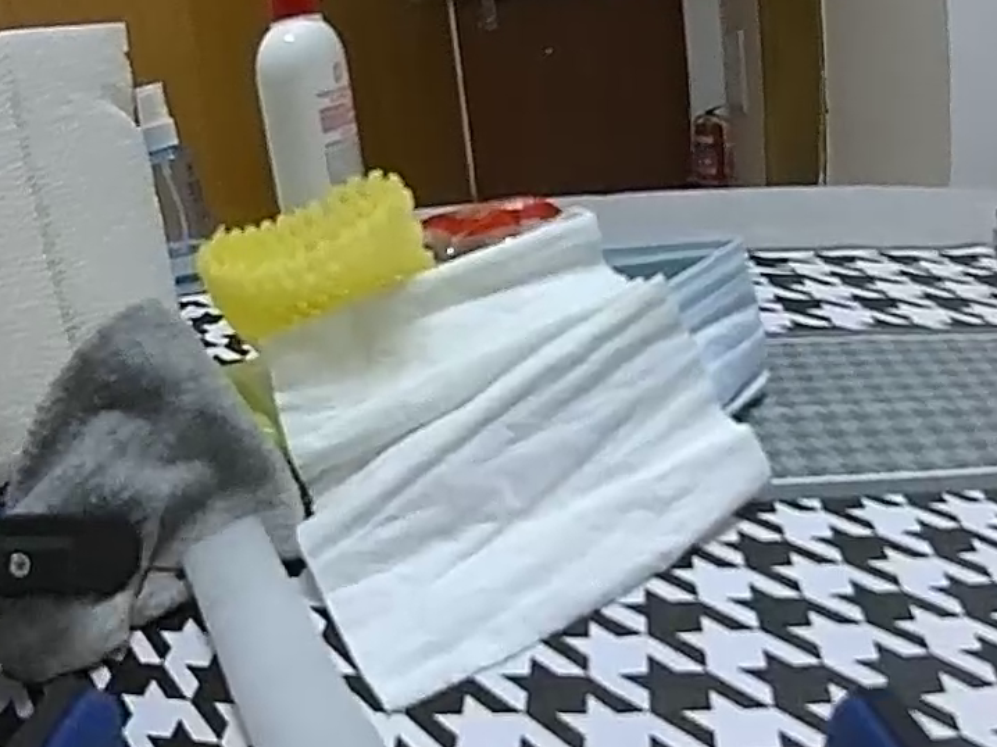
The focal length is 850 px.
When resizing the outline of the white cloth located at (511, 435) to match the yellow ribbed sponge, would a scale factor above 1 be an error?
yes
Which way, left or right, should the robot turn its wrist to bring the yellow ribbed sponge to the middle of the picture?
left
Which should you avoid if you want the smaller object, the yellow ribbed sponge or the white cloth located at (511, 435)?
the white cloth
